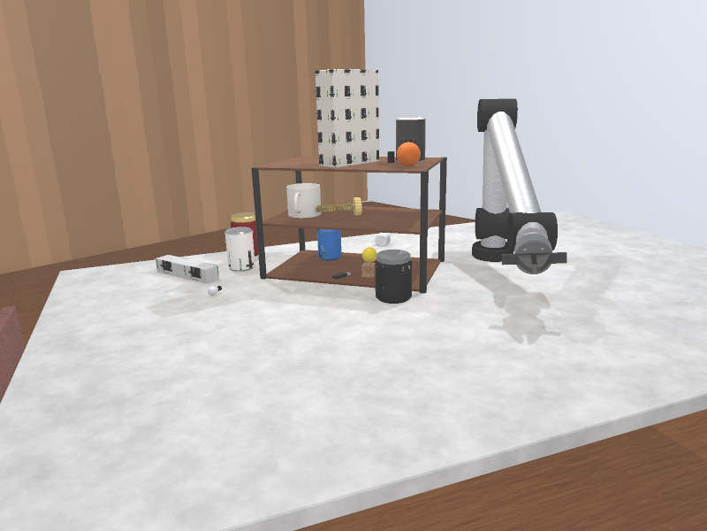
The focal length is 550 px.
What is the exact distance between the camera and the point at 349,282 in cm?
138.3

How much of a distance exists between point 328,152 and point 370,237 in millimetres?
545

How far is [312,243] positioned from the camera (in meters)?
1.771

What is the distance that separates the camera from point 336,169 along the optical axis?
51.18 inches

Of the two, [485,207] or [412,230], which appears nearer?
[412,230]

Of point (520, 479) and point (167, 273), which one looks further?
point (520, 479)

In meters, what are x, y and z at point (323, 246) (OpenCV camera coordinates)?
(-0.086, -0.054, 1.556)

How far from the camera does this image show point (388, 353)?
3.340 ft

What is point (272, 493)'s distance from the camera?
669mm

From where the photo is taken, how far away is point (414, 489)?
698mm

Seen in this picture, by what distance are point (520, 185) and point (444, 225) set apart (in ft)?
0.882

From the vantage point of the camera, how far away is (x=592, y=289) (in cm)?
130.9

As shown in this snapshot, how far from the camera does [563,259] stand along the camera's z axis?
3.620 feet

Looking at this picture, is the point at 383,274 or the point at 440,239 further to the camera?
the point at 440,239

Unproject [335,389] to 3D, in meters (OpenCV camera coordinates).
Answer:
(-0.030, 0.203, 0.898)

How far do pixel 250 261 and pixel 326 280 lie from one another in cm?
24.6

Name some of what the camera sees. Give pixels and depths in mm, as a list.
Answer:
- bolt [353, 206]: 1457 mm
- box [347, 117]: 1317 mm
- can [239, 249]: 1491 mm

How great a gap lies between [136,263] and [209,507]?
43.70 inches
